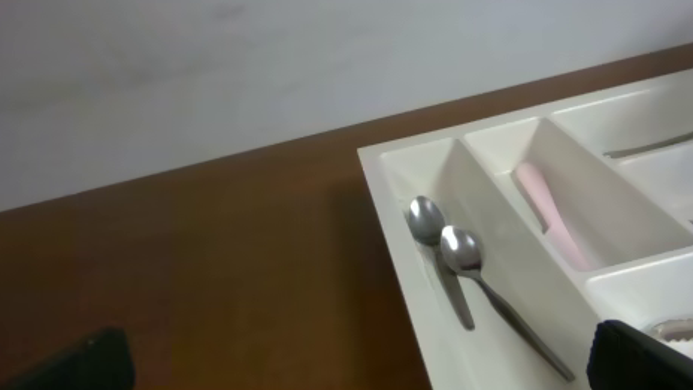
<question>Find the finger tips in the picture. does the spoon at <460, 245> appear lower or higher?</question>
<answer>In the picture, the spoon at <460, 245> appears higher than the finger tips.</answer>
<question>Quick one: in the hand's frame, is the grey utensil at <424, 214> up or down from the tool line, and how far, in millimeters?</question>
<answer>The up/down move of the end effector in its own frame that lines it up with the grey utensil at <424, 214> is 129 millimeters down.</answer>
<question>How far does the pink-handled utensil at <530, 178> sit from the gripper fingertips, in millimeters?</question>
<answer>It's 371 millimeters.</answer>
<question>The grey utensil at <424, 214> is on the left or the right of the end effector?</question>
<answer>My answer: right.</answer>
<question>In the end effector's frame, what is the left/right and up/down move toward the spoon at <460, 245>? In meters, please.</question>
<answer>In gripper coordinates, pointing the fingers straight at the spoon at <460, 245> calls for a shift of 0.070 meters to the right and 0.128 meters down.</answer>
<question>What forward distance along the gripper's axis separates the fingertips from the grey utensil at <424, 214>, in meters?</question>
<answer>About 0.272 meters along the axis.</answer>
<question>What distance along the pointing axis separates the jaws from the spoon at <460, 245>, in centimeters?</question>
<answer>Something like 22.6 centimeters.</answer>
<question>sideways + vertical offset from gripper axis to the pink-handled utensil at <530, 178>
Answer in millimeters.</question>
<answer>To center the pink-handled utensil at <530, 178> on the tool axis, the gripper moves 149 millimeters to the right and 119 millimeters down.</answer>
